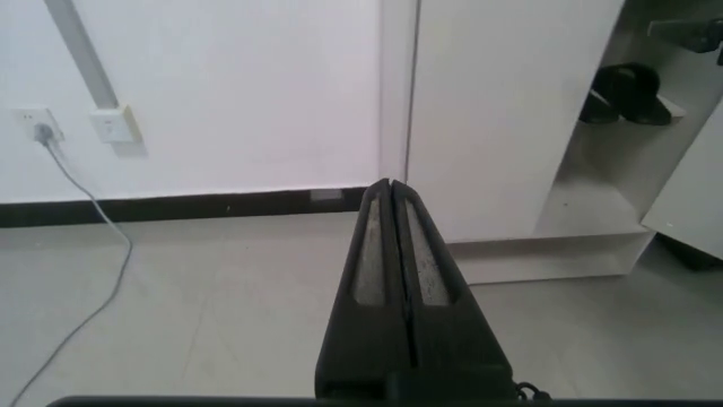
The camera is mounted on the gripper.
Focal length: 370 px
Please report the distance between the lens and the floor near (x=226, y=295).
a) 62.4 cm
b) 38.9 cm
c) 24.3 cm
a
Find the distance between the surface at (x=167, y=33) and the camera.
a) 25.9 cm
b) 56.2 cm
b
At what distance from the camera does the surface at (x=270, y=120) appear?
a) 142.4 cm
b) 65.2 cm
b
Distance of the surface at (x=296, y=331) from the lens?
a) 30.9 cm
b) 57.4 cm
b
